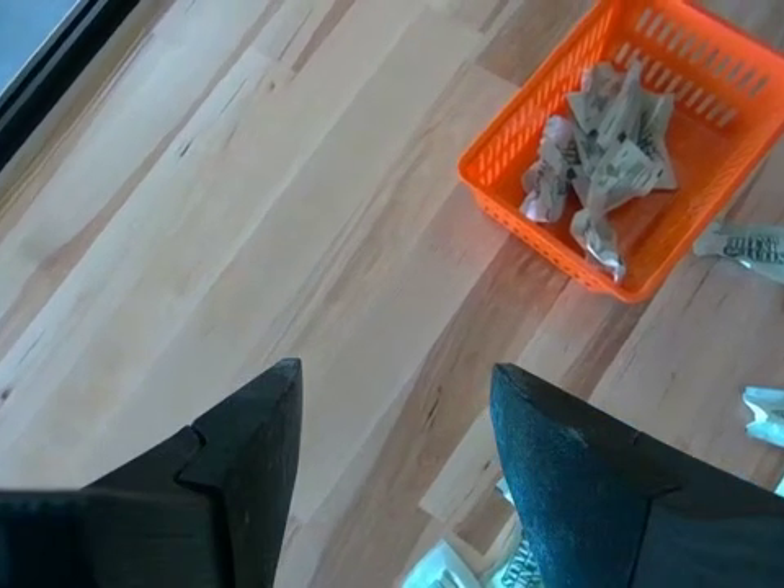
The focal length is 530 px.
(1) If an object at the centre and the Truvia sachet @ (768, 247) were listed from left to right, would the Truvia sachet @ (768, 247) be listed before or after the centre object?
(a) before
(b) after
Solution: (b) after
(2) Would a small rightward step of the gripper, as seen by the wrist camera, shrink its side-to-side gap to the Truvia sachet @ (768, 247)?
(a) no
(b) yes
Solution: (b) yes
